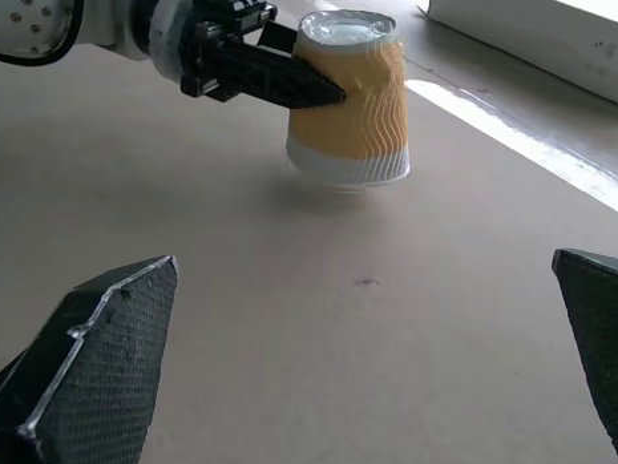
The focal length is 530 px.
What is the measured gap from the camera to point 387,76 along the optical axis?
0.914 ft

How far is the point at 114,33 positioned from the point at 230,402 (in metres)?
0.234

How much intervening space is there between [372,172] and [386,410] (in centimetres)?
13.9

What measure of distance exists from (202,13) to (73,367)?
26.7 cm

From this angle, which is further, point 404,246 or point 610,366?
point 404,246

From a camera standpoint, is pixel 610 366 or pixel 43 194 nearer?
pixel 610 366

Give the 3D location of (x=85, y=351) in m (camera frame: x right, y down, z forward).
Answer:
(-0.028, 0.015, 0.067)

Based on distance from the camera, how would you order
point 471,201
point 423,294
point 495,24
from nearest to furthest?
point 423,294 < point 471,201 < point 495,24

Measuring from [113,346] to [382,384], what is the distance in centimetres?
16.8

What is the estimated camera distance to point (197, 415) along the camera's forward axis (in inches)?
8.35

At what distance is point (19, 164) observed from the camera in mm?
333

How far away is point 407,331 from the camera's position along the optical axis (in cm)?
24.5

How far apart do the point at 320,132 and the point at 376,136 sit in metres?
0.031

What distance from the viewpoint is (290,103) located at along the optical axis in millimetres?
288

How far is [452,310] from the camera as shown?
25.5 centimetres

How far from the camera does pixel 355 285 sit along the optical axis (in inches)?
10.48

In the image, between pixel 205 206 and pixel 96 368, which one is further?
pixel 205 206

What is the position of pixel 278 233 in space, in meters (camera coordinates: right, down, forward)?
(-0.017, 0.001, 0.293)

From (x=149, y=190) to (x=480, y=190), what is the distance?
20.4cm

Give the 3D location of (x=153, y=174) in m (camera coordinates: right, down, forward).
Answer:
(-0.097, -0.036, 0.329)

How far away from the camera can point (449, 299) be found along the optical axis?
26.0 cm

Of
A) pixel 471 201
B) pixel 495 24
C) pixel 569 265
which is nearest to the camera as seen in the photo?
pixel 569 265

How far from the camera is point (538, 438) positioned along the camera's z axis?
20.7 cm
